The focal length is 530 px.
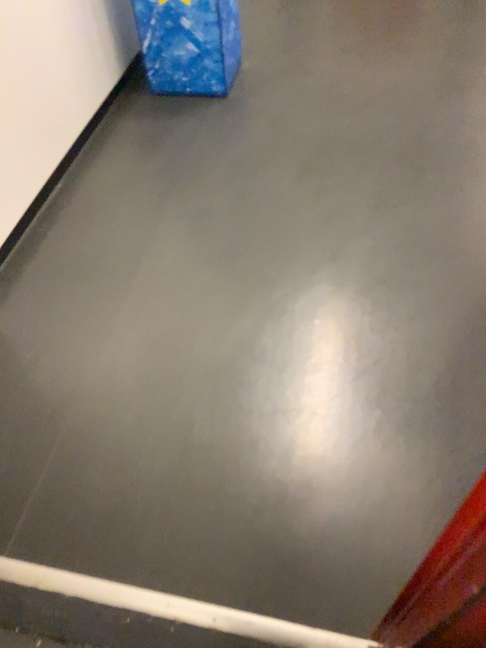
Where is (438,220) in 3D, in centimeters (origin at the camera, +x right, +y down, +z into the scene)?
(67, -33, 180)

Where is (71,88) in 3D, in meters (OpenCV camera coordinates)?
(-0.64, -0.86, 2.00)

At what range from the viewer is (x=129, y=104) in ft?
7.99

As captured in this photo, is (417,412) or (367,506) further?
(417,412)

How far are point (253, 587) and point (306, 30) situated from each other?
268 centimetres

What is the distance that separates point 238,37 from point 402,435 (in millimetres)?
2084

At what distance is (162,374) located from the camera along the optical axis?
4.81 feet

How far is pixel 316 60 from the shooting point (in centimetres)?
258

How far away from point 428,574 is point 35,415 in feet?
3.60

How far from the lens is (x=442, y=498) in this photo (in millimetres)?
1202

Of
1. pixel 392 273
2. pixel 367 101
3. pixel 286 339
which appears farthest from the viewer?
pixel 367 101

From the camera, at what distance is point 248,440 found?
1.32 meters

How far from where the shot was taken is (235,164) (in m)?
2.08

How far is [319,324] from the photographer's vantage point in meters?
1.54

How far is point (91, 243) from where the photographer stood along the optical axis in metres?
1.84

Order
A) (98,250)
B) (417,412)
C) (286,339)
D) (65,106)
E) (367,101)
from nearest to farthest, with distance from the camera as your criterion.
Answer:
1. (417,412)
2. (286,339)
3. (98,250)
4. (65,106)
5. (367,101)

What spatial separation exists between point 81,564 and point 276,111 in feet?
6.26

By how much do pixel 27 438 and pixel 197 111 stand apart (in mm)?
1615

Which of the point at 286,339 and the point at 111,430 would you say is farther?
the point at 286,339

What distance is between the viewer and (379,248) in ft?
5.68

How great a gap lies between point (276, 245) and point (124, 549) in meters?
1.03

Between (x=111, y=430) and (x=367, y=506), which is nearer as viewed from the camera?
(x=367, y=506)

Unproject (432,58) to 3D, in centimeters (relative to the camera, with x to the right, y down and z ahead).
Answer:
(91, -123, 252)
